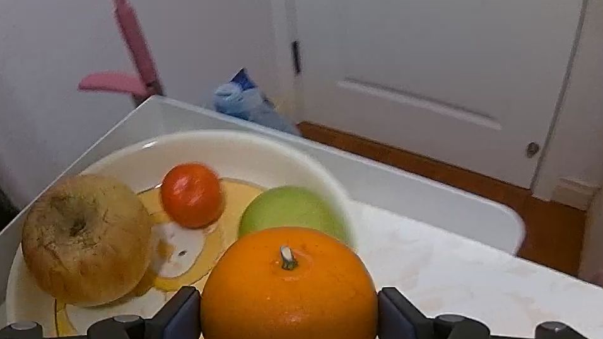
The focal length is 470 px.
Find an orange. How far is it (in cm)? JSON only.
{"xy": [287, 327], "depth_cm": 11.6}
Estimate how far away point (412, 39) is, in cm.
114.1
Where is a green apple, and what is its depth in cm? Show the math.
Pixel: (280, 205)
Endpoints: (245, 209), (339, 216)
Size in pixels = √((339 − 245)² + (216 − 209)²) = 94 px
Actual size ≈ 4.7 cm
Distance from the camera = focal length × actual size / size in pixels = 470 × 4.7 / 94 = 23.5 cm
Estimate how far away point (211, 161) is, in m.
0.308
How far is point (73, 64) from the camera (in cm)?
77.5
